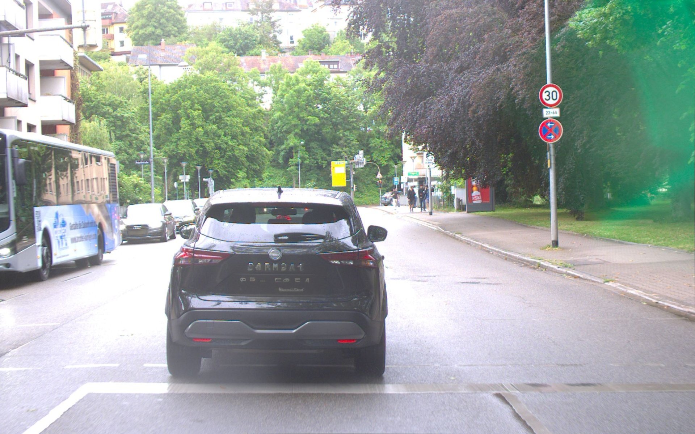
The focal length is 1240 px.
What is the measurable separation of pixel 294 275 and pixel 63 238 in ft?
55.9

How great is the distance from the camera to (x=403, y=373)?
10.8 metres

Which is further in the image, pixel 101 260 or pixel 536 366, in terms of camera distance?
pixel 101 260

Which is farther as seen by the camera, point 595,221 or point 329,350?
point 595,221

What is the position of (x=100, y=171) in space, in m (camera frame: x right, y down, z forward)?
(-6.48, -1.07, 32.92)

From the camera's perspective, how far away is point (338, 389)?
32.3 feet

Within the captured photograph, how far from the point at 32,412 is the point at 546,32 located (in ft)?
93.4

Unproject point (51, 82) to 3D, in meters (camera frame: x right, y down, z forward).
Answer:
(-13.54, -5.96, 57.13)

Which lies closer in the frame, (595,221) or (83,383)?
(83,383)

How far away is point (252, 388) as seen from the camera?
9895mm

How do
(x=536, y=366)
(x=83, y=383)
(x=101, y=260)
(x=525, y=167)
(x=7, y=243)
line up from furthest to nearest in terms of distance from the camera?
(x=525, y=167) → (x=101, y=260) → (x=7, y=243) → (x=536, y=366) → (x=83, y=383)

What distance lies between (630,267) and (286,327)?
1545 centimetres

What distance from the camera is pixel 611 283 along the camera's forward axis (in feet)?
68.7

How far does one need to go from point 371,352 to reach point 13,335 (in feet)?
19.9

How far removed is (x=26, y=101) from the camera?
47729 mm

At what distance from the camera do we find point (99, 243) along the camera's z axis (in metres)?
29.4

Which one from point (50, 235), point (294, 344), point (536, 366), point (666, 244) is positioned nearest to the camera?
point (294, 344)

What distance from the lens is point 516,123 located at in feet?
173

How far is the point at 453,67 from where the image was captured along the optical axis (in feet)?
167

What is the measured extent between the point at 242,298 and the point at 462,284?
12029 millimetres

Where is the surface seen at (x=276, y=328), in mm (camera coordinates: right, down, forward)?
(-526, 876, 9412)

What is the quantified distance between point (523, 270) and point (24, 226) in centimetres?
1005

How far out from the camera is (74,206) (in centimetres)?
2666
